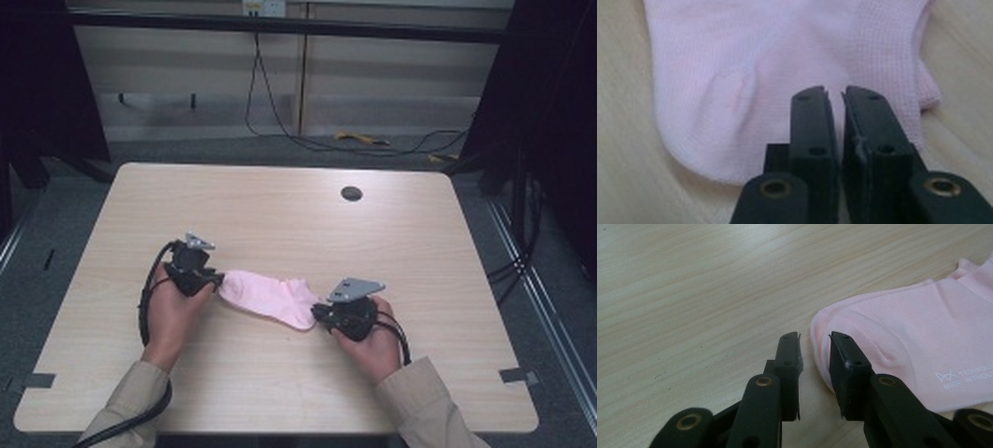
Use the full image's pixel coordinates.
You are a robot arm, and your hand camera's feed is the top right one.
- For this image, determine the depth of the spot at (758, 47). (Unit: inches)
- 4.6 inches, roughly.
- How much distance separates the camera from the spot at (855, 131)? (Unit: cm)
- Somewhere near 7.8 centimetres.
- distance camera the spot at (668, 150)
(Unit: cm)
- Somewhere near 10.7 centimetres.
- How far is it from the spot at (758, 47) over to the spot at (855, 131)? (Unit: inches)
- 1.9 inches
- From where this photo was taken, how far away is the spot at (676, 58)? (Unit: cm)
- Approximately 11.3 centimetres.
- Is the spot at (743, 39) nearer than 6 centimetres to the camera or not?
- no
